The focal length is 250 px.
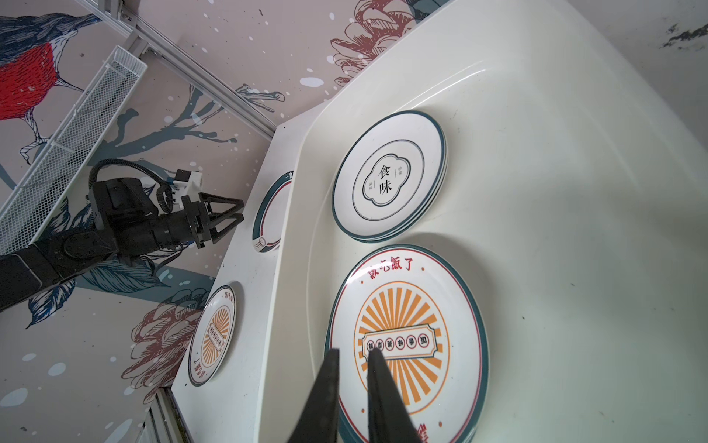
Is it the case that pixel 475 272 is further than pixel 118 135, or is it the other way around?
pixel 118 135

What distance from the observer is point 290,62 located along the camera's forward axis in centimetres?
57.1

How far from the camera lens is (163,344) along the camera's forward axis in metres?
0.632

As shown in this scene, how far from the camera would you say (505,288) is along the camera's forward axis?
21.7 centimetres

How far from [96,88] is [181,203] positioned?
1.011 ft

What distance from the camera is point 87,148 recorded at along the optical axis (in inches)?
20.03

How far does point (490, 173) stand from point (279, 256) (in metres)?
0.258

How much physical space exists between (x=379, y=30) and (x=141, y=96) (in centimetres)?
58.3

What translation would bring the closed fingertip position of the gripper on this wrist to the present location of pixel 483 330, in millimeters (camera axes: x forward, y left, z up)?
(95, -100, -30)

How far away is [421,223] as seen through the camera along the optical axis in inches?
11.69

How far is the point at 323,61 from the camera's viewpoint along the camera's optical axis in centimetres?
53.7

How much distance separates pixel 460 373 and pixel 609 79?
212 mm

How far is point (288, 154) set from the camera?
0.643 meters

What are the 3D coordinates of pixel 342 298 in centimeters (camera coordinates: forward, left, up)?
(30.5, 1.2, -9.3)

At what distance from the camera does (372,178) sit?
36.0 centimetres

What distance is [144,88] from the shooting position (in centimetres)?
60.5

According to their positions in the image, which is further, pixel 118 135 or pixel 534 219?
pixel 118 135

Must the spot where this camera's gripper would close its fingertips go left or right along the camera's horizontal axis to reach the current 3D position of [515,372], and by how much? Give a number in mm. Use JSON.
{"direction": "right", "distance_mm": 126}

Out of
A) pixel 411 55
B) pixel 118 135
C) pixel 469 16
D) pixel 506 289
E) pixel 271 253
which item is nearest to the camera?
pixel 506 289

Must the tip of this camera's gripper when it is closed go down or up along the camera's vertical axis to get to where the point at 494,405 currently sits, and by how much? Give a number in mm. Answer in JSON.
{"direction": "down", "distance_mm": 85}

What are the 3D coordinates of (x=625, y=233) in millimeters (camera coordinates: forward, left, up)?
(180, -198, -11)

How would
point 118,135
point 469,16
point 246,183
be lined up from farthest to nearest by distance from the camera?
point 246,183
point 118,135
point 469,16

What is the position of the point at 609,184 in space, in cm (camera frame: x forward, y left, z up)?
(19.6, -20.3, 2.5)

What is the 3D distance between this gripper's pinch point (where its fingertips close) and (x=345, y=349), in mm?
209

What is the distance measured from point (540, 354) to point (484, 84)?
28.4 cm

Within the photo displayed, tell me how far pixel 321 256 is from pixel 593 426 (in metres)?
0.286

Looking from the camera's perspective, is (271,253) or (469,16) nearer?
(469,16)
